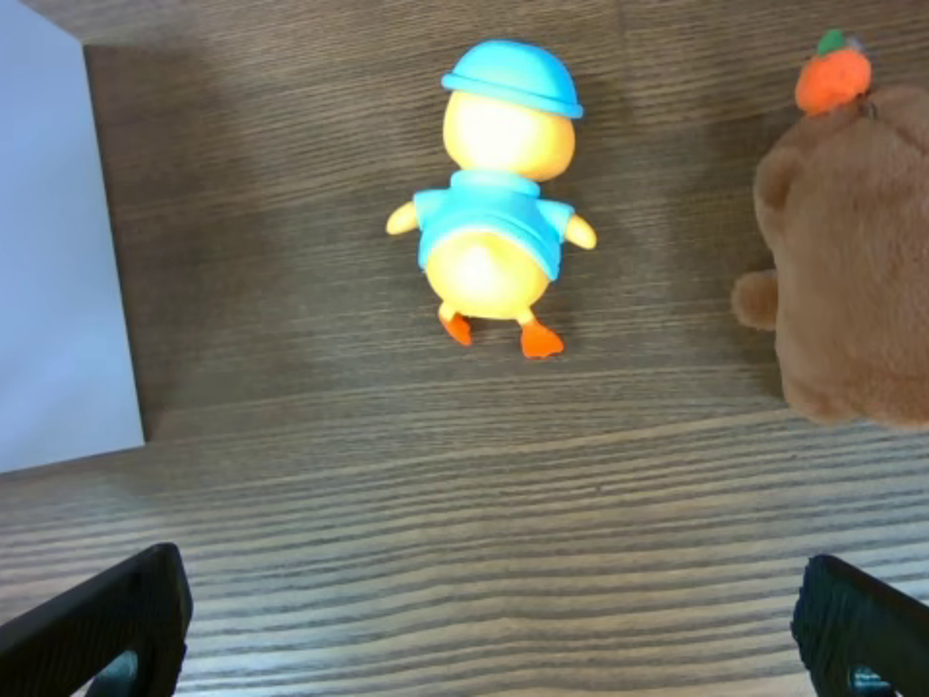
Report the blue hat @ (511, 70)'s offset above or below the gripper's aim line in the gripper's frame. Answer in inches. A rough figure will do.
Shift 3 inches up.
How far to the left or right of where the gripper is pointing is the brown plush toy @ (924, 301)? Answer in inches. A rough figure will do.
Approximately 5 inches right.
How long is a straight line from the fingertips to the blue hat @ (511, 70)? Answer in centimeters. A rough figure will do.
I'd put it at 18 centimeters.
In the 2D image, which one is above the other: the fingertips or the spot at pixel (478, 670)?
The fingertips appear above the spot at pixel (478, 670) in the 2D image.
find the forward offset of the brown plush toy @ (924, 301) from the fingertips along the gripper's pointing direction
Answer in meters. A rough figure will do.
0.09 meters in the pointing direction.
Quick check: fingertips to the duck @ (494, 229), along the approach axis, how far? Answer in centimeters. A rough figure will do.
Roughly 14 centimeters ahead of the tips.
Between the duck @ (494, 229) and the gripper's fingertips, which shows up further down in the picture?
In the picture, the gripper's fingertips appear further down.
